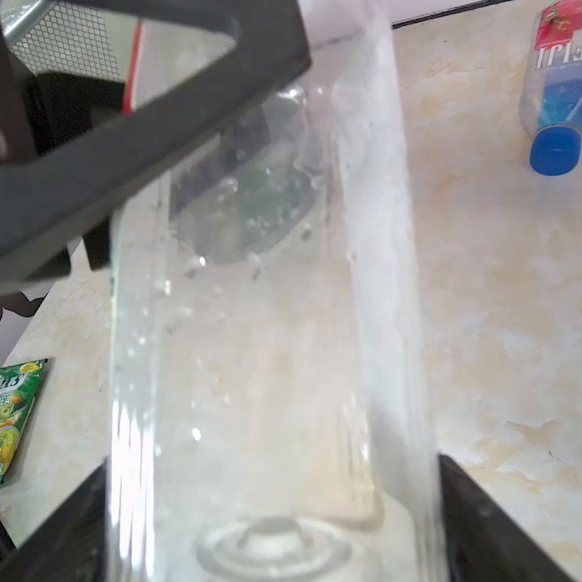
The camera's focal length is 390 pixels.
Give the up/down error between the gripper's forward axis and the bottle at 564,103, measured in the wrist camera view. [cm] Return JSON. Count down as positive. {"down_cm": -5}
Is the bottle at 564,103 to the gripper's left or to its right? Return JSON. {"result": "right"}
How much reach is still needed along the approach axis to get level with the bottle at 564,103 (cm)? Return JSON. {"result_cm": 24}
